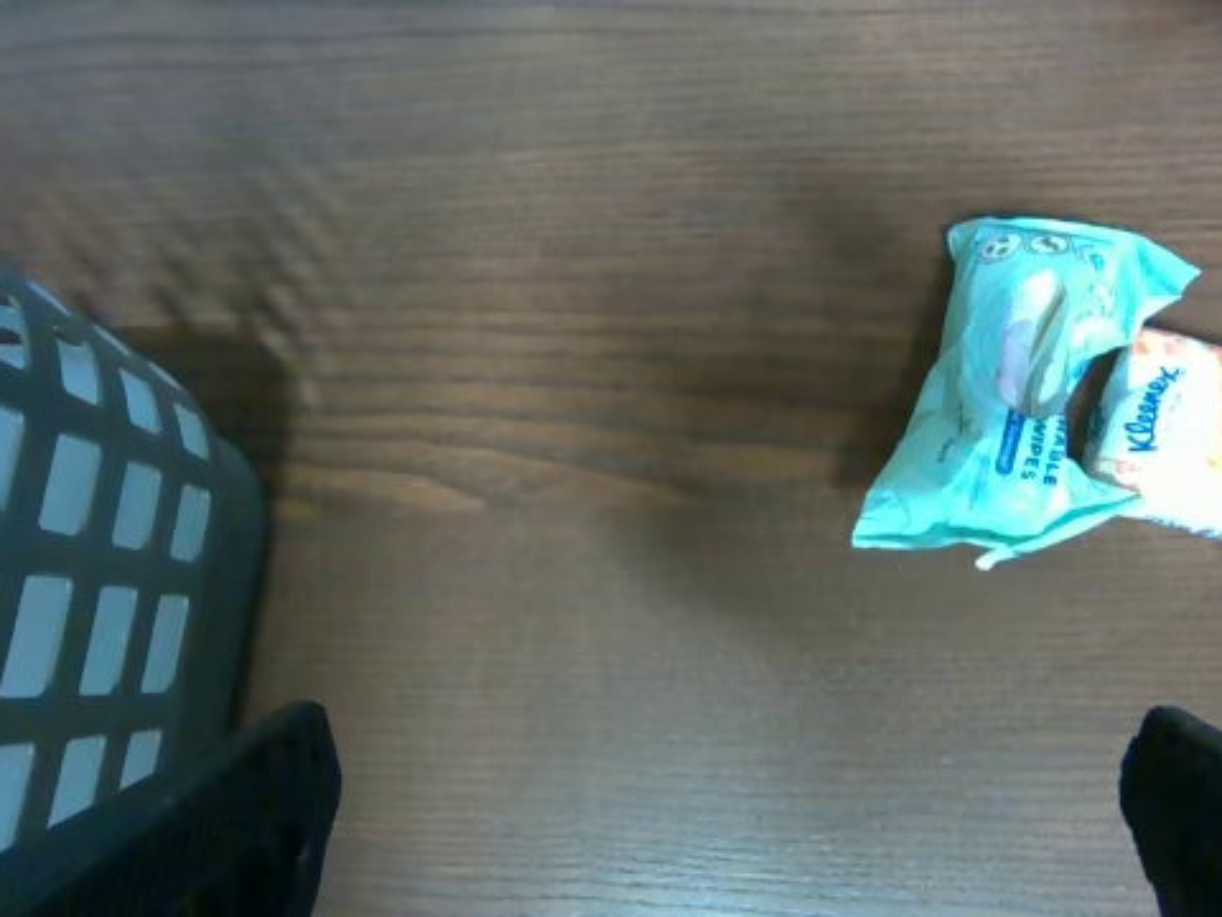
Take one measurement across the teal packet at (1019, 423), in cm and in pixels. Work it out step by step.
Real size ≈ 10.8 cm
Edge pixels: (983, 566), (1071, 225)
Size in pixels = √((1071 − 983)² + (566 − 225)²) = 352 px
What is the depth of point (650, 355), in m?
0.290
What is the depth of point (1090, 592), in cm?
25.7
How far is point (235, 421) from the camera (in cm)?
29.8
